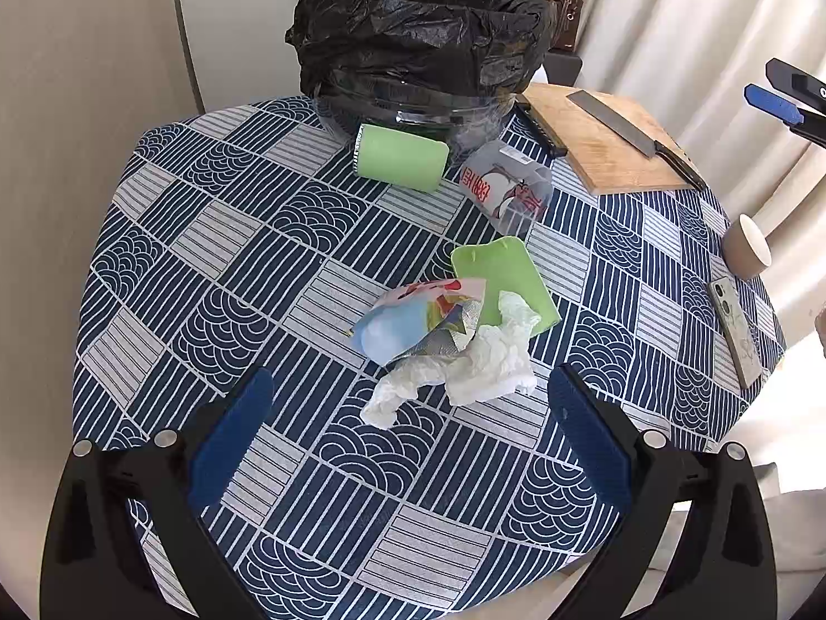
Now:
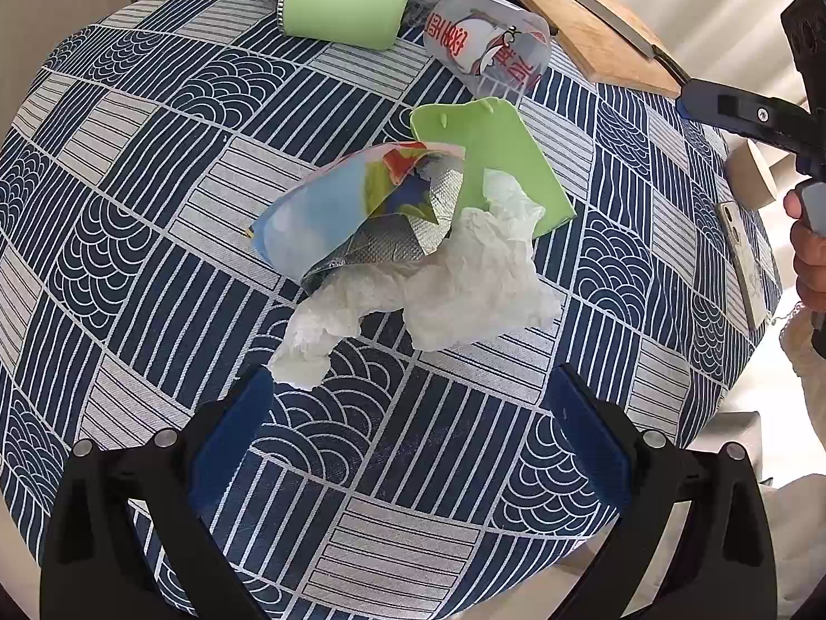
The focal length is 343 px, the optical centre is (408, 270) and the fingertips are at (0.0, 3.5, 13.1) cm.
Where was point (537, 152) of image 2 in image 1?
[536, 277]
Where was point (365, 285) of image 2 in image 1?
[421, 368]
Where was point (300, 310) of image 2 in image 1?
[382, 381]
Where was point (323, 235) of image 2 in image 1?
[401, 340]
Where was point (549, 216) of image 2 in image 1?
[543, 322]
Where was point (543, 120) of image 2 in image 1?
[549, 241]
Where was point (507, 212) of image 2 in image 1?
[513, 320]
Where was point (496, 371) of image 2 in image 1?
[505, 425]
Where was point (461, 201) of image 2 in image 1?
[482, 316]
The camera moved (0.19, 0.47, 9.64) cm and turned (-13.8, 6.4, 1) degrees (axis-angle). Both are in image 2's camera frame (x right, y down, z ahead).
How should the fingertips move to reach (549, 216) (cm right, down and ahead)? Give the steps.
Same point in image 1: (543, 322)
Lens distortion: small
Without the rotation = (543, 322) rotated by (13.8, -6.4, -1) degrees = (500, 237)
Disparity in x = 500 − 549 = -49 px
Pixels from centre = 500 − 408 = 92 px
Depth = (focal length × move right − pixels from centre × move ahead) / disparity = (343 × 0.19 − 92 × 9.64) / (-49) = (65.17 − 886.88) / (-49) = -821.71 / (-49) = 16.8 cm
Right of the camera ≈ 7.4 cm
Down from the camera ≈ -2.8 cm
Offset = (right, down, depth) − fingertips = (7.4, -2.8, 16.8) − (0.0, 3.5, 13.1) = (7.4, -6.3, 3.7) cm
Would closing now pinch that exact spot? no
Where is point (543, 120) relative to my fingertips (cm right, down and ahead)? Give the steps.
Same point in image 1: (549, 241)
Lens distortion: too large to triangulate
Depth ≈ 23.8 cm
Right of the camera ≈ 10.7 cm
Down from the camera ≈ -11.9 cm
Offset = (right, down, depth) − fingertips = (10.7, -11.9, 23.8) − (0.0, 3.5, 13.1) = (10.7, -15.4, 10.7) cm
Would closing now pinch that exact spot? no
